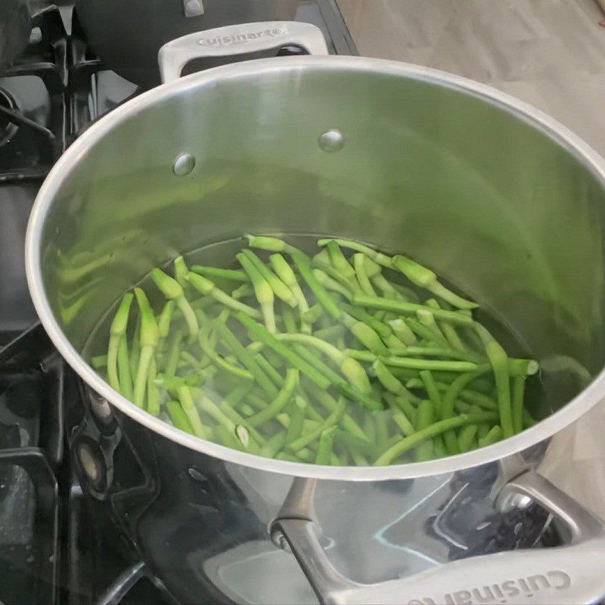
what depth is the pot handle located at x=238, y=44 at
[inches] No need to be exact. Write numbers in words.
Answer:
twenty-four inches
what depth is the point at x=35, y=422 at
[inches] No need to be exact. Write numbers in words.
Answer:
twenty-three inches
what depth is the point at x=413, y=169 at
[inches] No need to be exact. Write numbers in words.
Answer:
twenty-seven inches
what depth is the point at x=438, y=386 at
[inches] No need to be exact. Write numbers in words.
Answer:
twenty-six inches
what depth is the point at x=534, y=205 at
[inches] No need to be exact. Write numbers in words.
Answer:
twenty-six inches
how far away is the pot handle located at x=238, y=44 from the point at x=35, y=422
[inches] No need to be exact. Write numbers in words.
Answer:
ten inches
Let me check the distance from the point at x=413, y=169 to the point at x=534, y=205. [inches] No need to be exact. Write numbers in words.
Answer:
three inches
